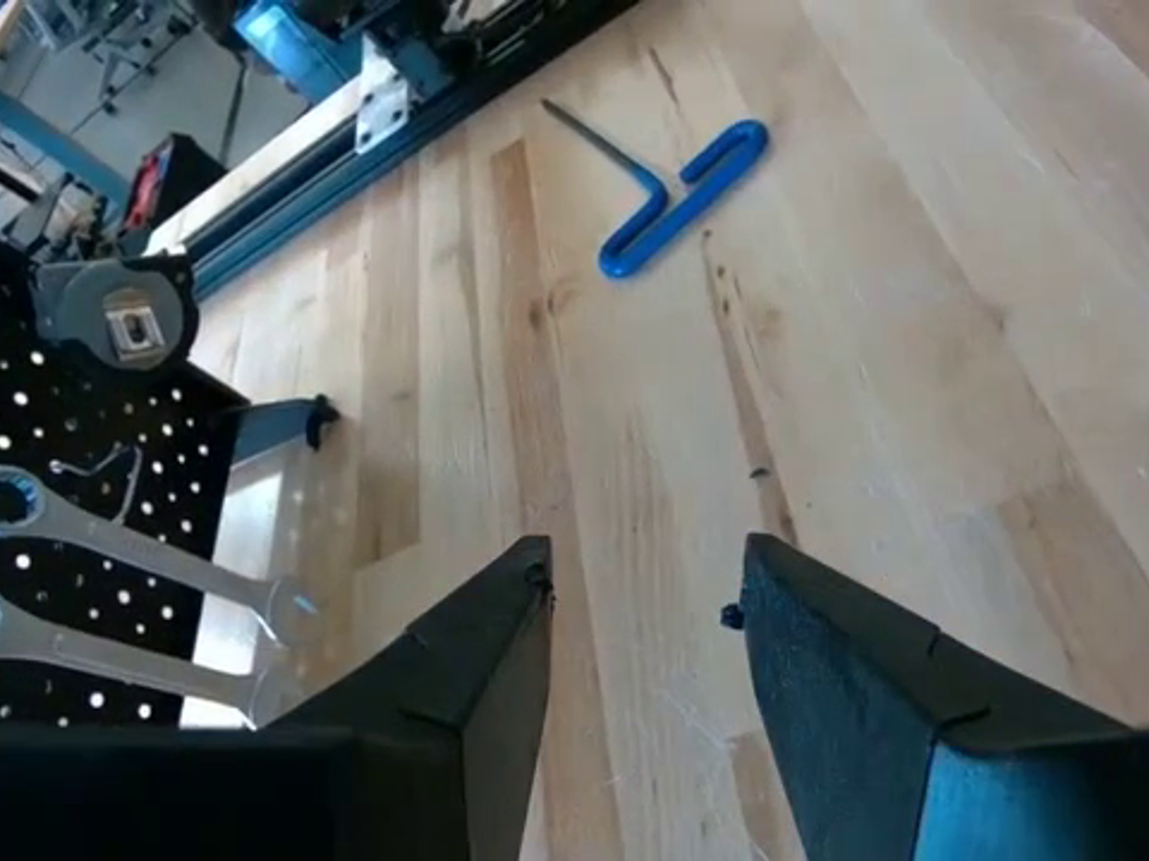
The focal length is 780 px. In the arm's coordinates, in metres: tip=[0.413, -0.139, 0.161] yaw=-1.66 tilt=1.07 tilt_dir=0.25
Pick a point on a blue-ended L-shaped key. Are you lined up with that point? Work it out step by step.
Blue-ended L-shaped key: at (659, 187)
Spot straight below the gripper: (926, 783)
Gap right in the picture ~ -0.057 m
Gap up in the picture ~ 0.292 m
Picture right, in the arm's axes = (cos(yaw), sin(yaw)) = (cos(-1.66), sin(-1.66)) = (-0.089, -0.996)
Picture up, in the arm's axes = (-sin(yaw), cos(yaw)) = (0.996, -0.089)
Move = gap right * picture right + gap up * picture up = -0.057 * (-0.089, -0.996) + 0.292 * (0.996, -0.089) = (0.296, 0.031) m
New position = tip + move = (0.413, -0.139) + (0.296, 0.031) = (0.709, -0.108) m
Length of the move = sqrt(0.296**2 + 0.031**2) = 0.298 m
Lined up (within 0.02 m)? 0.298 >= 0.02, so no
